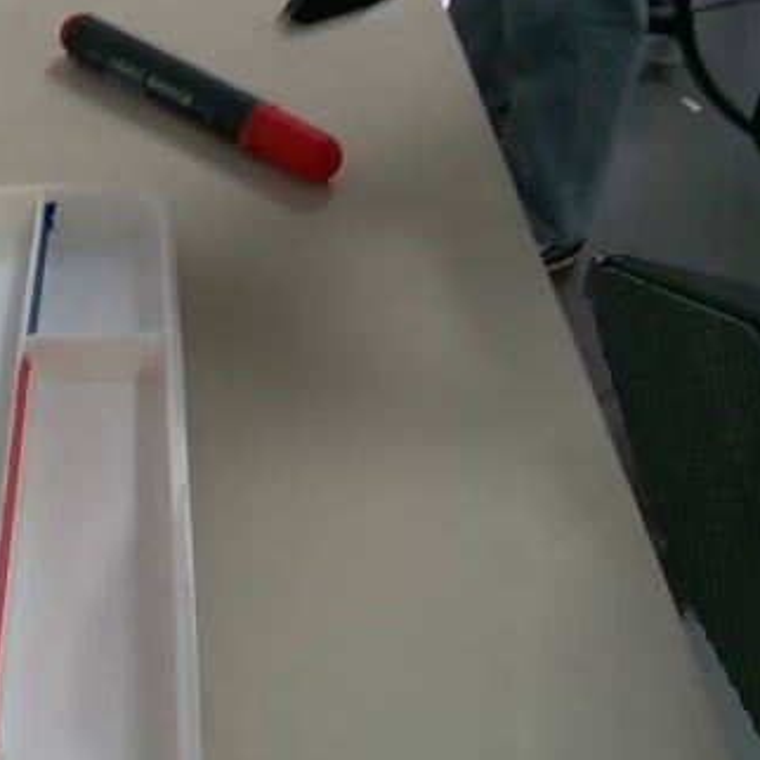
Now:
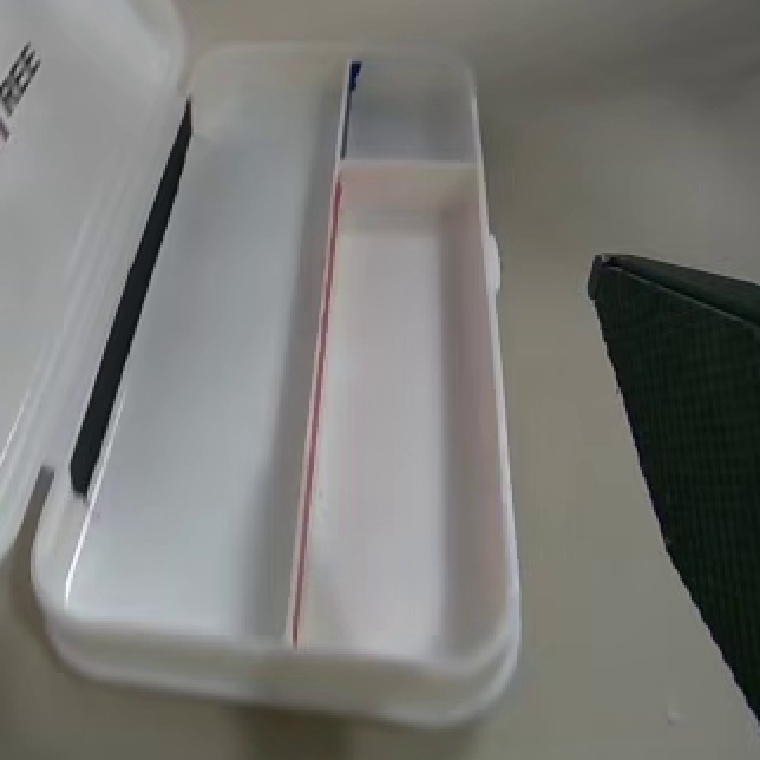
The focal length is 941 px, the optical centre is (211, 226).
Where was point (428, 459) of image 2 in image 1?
[112, 692]
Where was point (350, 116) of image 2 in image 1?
[43, 267]
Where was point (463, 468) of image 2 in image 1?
[148, 699]
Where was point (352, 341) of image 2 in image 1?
[38, 549]
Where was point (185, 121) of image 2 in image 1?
out of view
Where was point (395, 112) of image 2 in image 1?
[91, 257]
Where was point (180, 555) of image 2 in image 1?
out of view
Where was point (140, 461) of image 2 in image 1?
out of view
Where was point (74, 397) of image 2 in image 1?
out of view
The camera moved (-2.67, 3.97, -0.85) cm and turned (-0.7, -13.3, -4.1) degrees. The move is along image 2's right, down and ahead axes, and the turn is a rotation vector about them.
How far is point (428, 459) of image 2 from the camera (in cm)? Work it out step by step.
Match in image 1: (112, 692)
Lens distortion: small
With the camera's turn undone = (112, 692) rotated by (0.7, 13.3, 4.1) degrees = (299, 677)
Parallax in y = 677 − 459 = 218 px
Pixels from centre = 677 − 226 = 451 px
Depth = (focal length × move down − pixels from centre × move ahead) ÷ parallax = (941 × 3.97 − 451 × (-0.85)) ÷ 218 = (3735.77 − (-383.35)) ÷ 218 = 4119.12 ÷ 218 = 18.9 cm
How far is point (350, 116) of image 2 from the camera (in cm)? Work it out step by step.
Match in image 1: (43, 267)
Lens distortion: small
With the camera's turn undone = (43, 267) rotated by (0.7, 13.3, 4.1) degrees = (261, 251)
Parallax in y = 251 − 116 = 135 px
Pixels from centre = 251 − 226 = 25 px
Depth = (focal length × move down − pixels from centre × move ahead) ÷ parallax = (941 × 3.97 − 25 × (-0.85)) ÷ 135 = (3735.77 − (-21.25)) ÷ 135 = 3757.02 ÷ 135 = 27.8 cm
